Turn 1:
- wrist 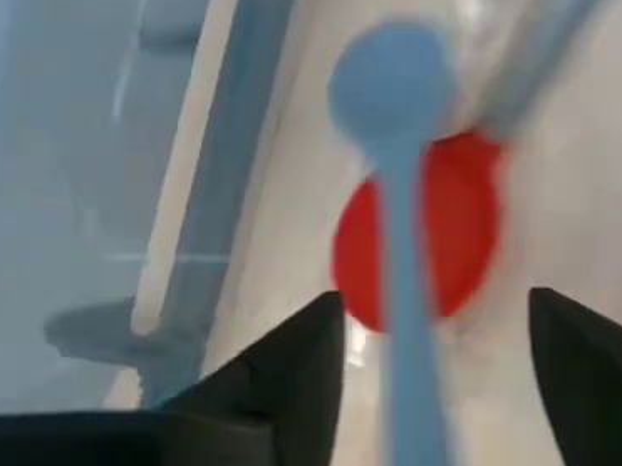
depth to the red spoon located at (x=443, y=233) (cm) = 23.0
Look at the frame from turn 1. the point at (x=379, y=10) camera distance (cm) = 27.1
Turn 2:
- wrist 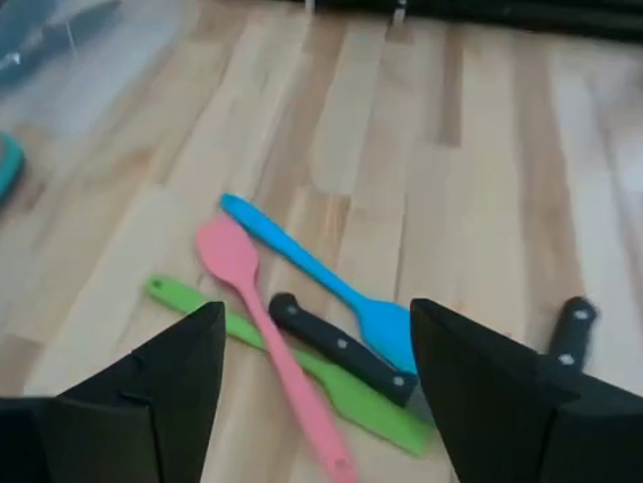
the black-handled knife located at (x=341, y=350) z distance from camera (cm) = 27.8
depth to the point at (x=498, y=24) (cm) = 54.4
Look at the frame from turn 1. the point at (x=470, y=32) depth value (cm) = 25.6
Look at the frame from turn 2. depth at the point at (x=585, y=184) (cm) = 39.9
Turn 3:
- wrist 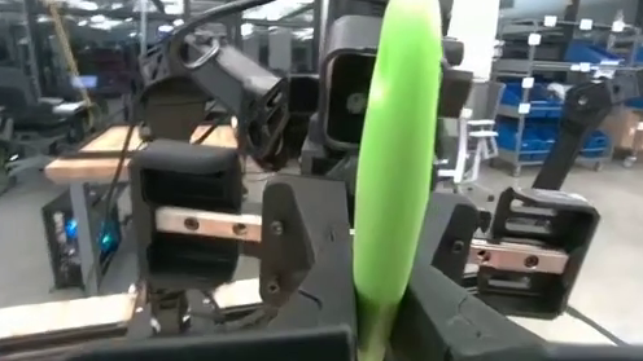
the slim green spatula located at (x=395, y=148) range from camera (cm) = 6.8
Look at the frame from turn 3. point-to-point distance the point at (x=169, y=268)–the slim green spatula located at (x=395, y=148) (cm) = 14.7
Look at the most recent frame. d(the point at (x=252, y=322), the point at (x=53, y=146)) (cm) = 448.3
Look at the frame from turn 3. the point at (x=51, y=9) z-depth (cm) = 434.4
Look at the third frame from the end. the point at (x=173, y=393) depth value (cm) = 30.8
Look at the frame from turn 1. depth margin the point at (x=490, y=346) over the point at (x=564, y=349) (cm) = 17.0
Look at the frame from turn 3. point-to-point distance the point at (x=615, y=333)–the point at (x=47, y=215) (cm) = 316.7
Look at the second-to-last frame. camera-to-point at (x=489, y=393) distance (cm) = 7.6
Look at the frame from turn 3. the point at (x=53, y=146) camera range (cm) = 431.1
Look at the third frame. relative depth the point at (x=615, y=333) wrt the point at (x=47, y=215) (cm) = -32.7
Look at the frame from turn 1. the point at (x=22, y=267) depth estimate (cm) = 33.9
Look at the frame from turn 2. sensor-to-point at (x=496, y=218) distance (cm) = 37.0
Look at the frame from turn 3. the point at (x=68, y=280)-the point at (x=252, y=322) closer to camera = point at (x=252, y=322)
